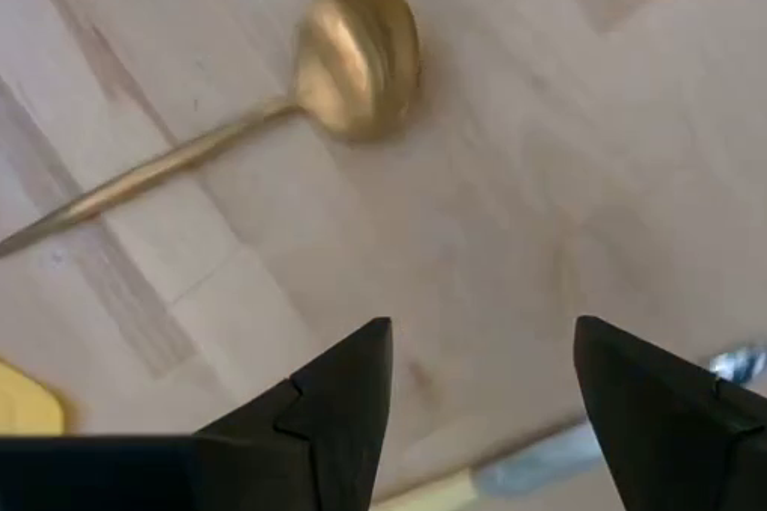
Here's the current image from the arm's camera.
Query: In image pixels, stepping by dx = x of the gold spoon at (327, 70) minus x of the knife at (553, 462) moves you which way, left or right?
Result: left
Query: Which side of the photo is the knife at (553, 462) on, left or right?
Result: right
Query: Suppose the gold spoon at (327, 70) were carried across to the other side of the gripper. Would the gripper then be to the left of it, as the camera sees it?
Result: yes
